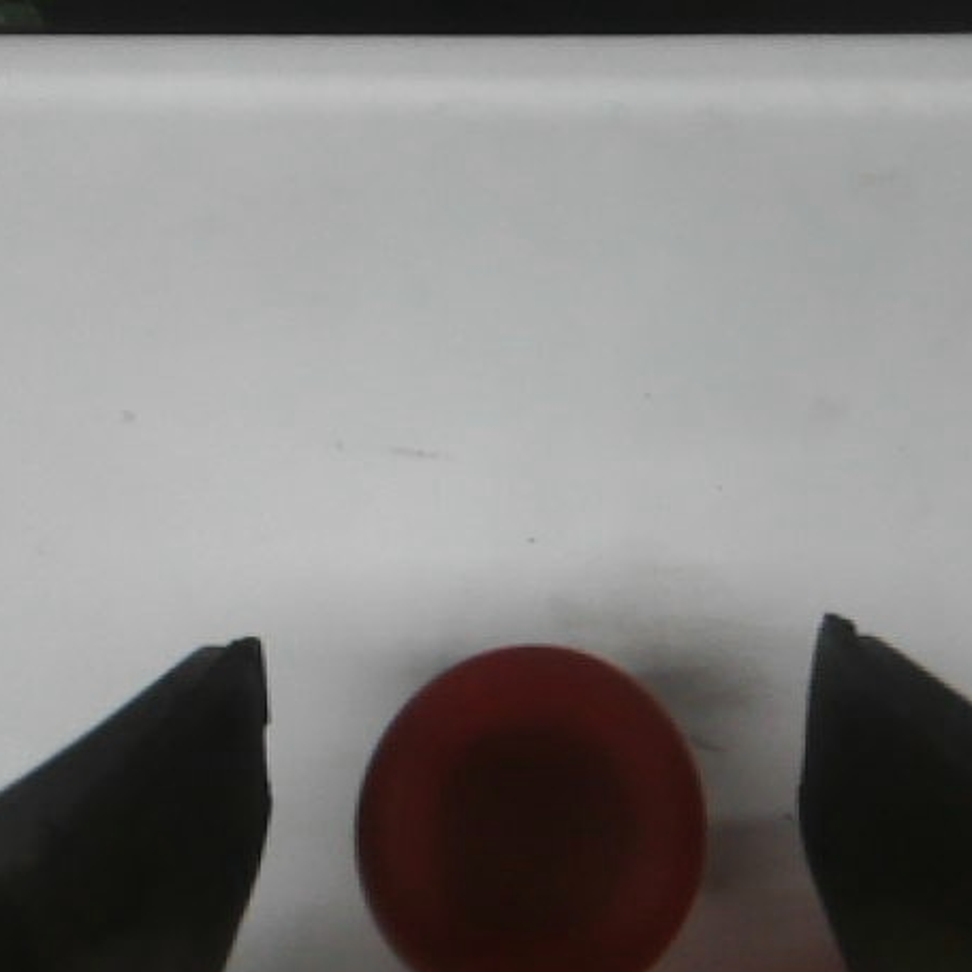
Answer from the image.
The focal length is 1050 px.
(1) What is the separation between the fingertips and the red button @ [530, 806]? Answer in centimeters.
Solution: around 0.7 cm
